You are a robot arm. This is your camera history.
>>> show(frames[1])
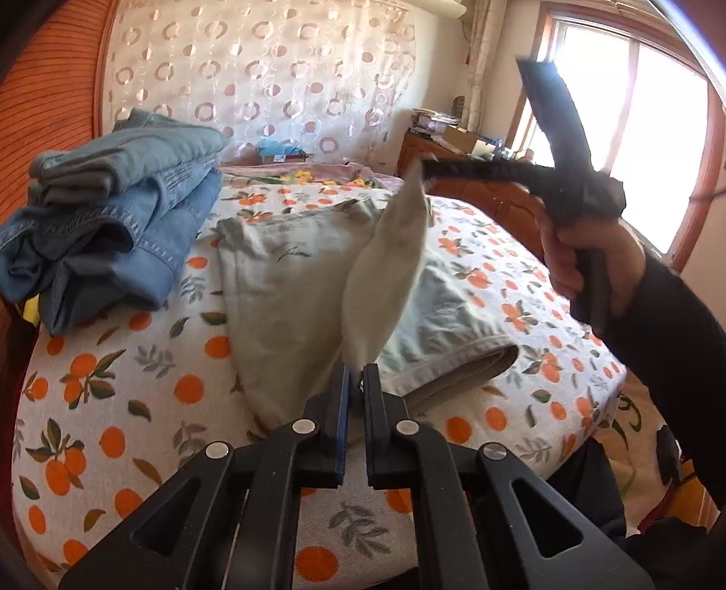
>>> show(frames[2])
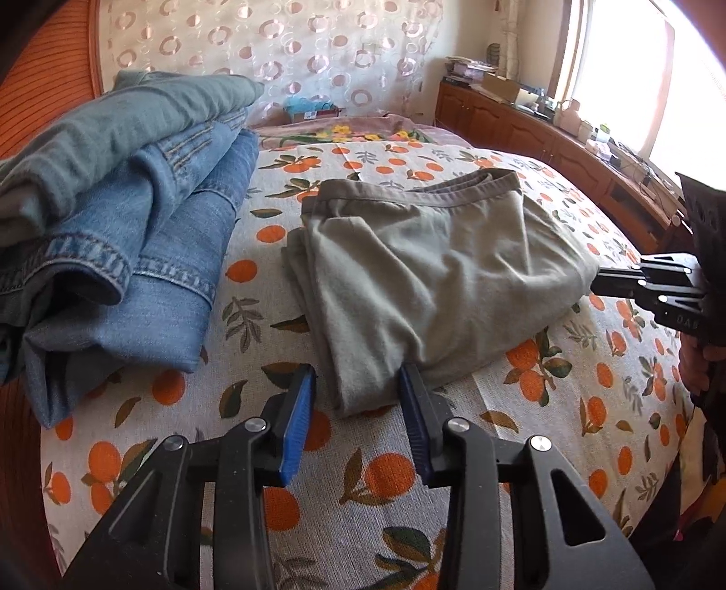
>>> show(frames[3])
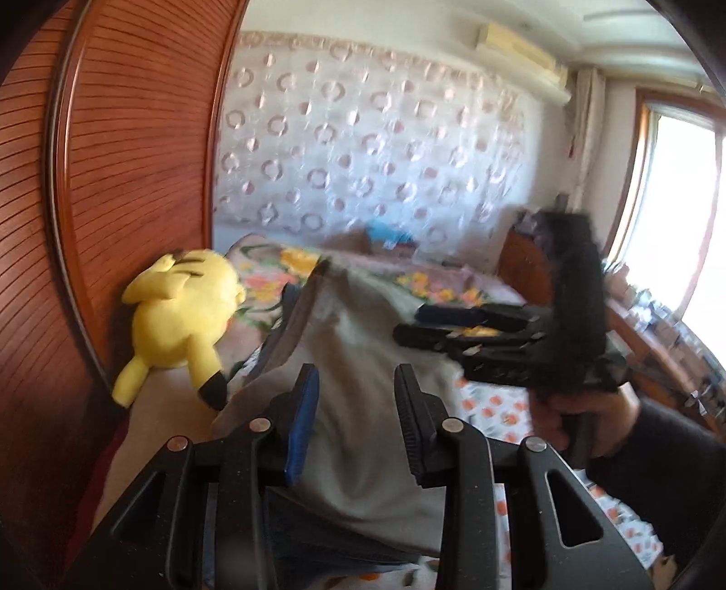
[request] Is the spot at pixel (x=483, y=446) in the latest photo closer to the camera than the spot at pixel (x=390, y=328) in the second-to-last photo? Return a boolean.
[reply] true
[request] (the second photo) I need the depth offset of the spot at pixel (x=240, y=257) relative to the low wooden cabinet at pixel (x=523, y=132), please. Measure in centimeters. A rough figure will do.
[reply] -104
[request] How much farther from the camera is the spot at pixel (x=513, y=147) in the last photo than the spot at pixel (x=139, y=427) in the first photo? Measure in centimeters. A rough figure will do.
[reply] 160
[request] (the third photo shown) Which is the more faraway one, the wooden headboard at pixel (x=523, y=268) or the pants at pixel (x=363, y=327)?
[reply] wooden headboard
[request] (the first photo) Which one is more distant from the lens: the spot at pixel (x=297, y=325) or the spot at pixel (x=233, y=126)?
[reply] spot at pixel (x=233, y=126)
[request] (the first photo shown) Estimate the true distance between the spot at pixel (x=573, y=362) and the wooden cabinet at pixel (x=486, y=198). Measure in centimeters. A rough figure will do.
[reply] 151
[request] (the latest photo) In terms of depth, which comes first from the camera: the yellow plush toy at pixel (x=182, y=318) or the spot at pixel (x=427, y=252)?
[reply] yellow plush toy at pixel (x=182, y=318)
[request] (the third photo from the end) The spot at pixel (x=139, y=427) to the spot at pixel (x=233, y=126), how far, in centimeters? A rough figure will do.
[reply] 203
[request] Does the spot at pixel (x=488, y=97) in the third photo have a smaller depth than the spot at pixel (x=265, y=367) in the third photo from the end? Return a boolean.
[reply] false
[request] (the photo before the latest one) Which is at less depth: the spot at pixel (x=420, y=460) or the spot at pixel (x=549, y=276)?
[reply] spot at pixel (x=420, y=460)
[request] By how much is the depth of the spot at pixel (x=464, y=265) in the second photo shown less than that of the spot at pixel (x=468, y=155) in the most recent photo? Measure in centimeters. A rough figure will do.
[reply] 159
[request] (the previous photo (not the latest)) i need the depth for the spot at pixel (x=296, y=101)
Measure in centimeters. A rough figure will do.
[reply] 150
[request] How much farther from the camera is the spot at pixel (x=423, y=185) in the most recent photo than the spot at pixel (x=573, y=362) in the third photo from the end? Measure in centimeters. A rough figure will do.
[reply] 162
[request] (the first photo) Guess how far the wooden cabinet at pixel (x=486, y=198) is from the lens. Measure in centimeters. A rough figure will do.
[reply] 151
